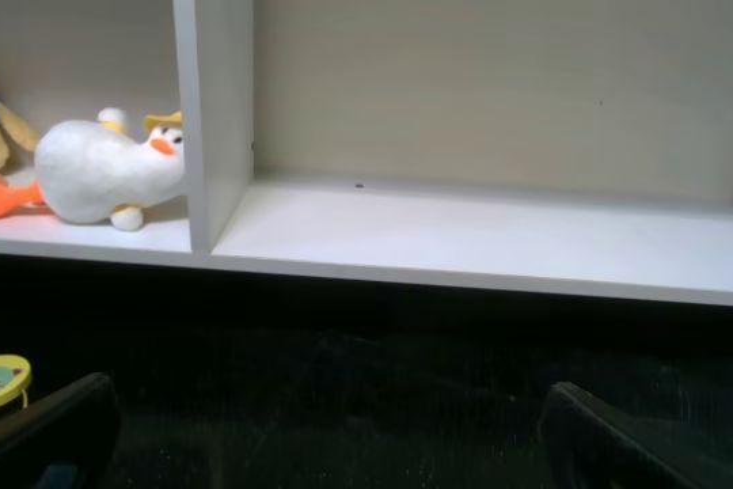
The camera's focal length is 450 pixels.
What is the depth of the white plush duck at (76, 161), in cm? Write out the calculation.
Real size ≈ 7.3 cm
Opposite edges: (72, 221), (79, 121)
Size in pixels = √((79 - 72)² + (221 - 121)²) = 100 px
Depth = focal length × real size / size in pixels = 450 × 7.3 / 100 = 32.9 cm
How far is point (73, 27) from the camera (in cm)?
40.8
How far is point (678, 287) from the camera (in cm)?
31.8
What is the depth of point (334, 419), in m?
0.30
